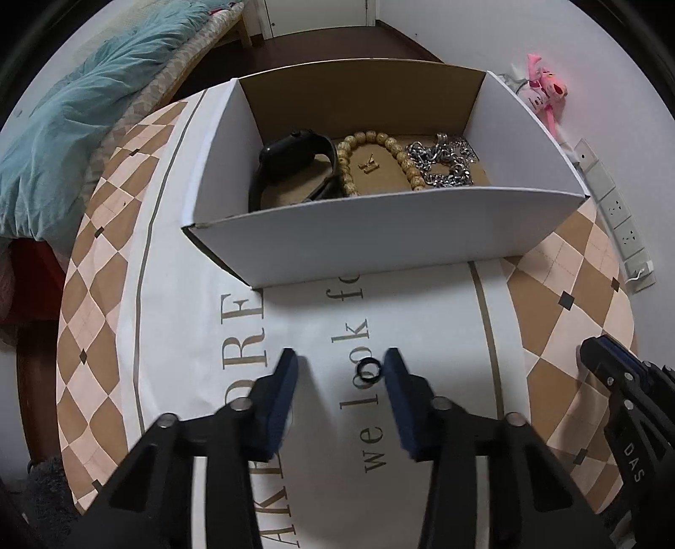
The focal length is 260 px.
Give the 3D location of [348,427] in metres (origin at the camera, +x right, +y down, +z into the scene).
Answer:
(0.004, 0.071, 0.118)

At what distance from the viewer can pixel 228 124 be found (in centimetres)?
10.6

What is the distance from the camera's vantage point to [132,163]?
20.2cm

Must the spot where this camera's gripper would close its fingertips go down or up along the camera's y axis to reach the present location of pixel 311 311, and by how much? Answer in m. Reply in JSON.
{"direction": "up", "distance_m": 0.021}

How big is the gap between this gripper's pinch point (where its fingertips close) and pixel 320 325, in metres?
0.018

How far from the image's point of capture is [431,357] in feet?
0.416

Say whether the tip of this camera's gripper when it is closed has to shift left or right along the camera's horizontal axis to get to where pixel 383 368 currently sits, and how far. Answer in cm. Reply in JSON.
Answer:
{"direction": "right", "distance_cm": 2.2}

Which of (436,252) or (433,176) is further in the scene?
(433,176)

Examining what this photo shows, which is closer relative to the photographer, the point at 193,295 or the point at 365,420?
the point at 365,420

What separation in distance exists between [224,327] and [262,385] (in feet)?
0.202

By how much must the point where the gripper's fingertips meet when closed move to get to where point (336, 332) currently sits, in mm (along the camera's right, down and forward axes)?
(-1, -11, 3)

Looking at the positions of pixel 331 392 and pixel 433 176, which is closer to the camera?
pixel 331 392

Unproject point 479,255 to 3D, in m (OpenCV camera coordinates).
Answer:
(0.082, -0.018, 0.136)

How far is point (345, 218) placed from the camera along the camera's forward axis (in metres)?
0.086

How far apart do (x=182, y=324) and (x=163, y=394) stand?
0.048 metres

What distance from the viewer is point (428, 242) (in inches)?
4.42

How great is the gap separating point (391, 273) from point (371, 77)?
0.131 m

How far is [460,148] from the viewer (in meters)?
0.170

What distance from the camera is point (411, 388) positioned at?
8.8 centimetres

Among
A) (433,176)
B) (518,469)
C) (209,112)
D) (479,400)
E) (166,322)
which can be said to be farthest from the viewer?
(209,112)

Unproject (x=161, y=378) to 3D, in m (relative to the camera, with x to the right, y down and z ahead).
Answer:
(-0.112, 0.057, 0.128)

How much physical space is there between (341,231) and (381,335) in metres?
0.063

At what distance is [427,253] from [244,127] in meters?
0.130

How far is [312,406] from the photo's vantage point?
12.2cm

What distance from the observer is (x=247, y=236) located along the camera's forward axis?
8.9cm

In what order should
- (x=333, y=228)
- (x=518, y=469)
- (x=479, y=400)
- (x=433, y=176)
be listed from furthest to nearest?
1. (x=433, y=176)
2. (x=479, y=400)
3. (x=333, y=228)
4. (x=518, y=469)

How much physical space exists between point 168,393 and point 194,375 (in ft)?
0.082
